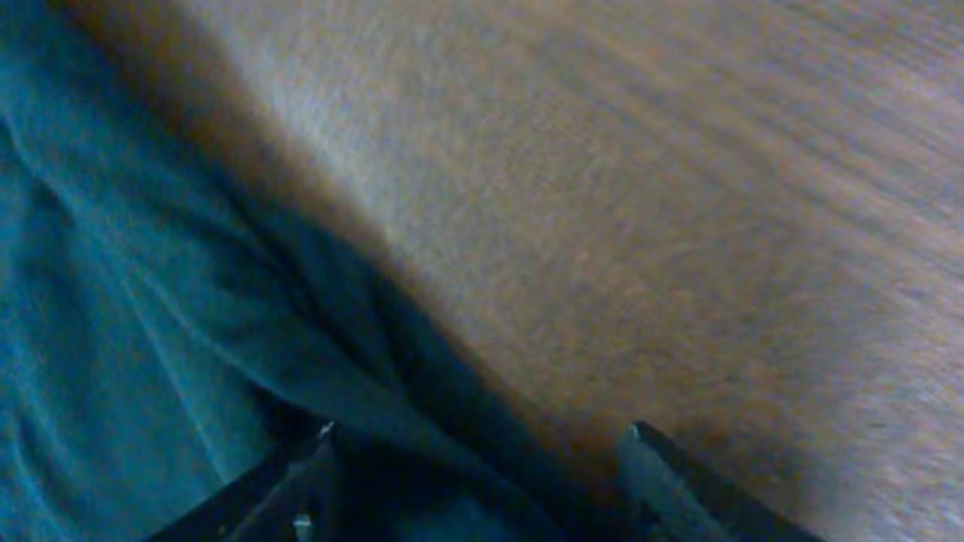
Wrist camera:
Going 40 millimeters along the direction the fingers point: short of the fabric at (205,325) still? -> No.
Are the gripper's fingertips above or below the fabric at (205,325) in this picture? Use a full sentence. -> The gripper's fingertips appear below the fabric at (205,325) in the picture.
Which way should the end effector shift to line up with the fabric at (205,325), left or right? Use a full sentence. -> With the gripper as reference, the fabric at (205,325) sits to the left.
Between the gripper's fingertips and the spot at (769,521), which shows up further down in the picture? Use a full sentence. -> The spot at (769,521) is further down in the picture.
